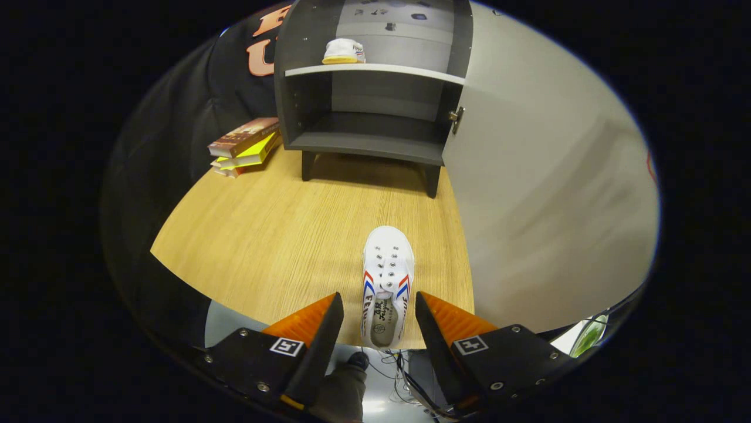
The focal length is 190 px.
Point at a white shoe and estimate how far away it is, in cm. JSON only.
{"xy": [387, 276], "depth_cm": 26.2}
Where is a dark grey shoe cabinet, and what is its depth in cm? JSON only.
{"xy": [369, 88], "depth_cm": 47.2}
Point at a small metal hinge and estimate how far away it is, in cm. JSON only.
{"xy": [456, 117], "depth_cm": 26.6}
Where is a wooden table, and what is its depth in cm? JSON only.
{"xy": [264, 235], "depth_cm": 34.1}
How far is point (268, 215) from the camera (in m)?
0.370
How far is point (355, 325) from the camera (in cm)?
26.0
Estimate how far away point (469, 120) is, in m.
0.234
